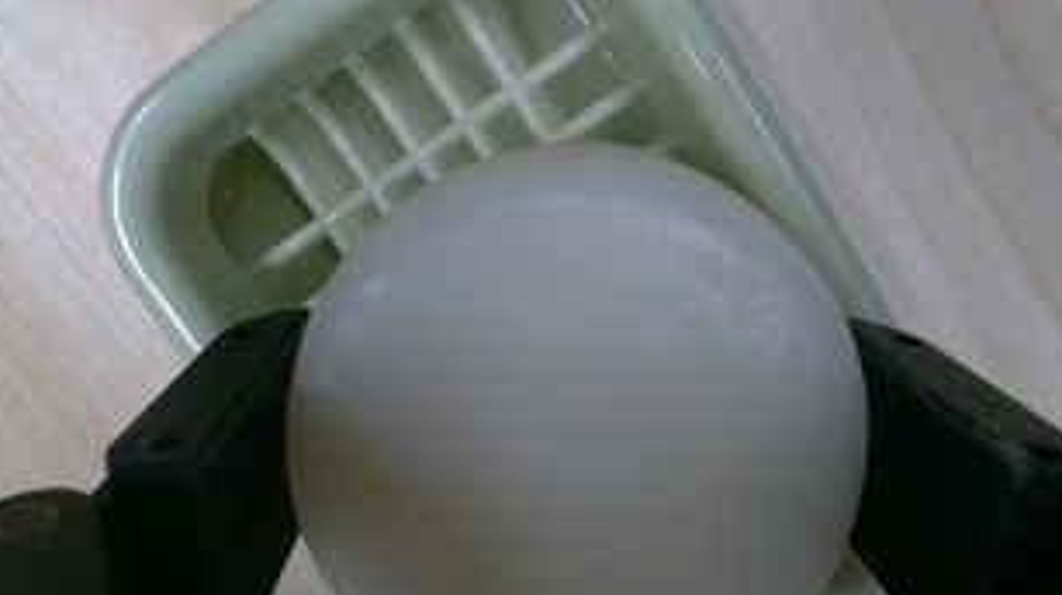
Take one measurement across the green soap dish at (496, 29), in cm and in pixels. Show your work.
True size ≈ 8.2 cm
Opposite edges: (118, 131), (760, 96)
Size in pixels = √((760 − 118)² + (131 − 96)²) = 643 px
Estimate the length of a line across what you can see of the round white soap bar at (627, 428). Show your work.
True size ≈ 6.0 cm
Opposite edges: (292, 428), (863, 428)
Size in pixels = 863 − 292 = 571 px
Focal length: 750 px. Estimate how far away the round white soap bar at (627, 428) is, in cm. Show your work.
Depth = focal length × true size ÷ size in pixels = 750 × 6.0 ÷ 571 = 7.9 cm
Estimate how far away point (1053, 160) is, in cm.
12.8
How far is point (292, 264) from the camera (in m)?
0.12
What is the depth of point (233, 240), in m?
0.12
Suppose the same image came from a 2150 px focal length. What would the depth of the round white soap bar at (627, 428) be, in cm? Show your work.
Depth = focal length × true size ÷ size in pixels = 2150 × 6.0 ÷ 571 = 22.6 cm
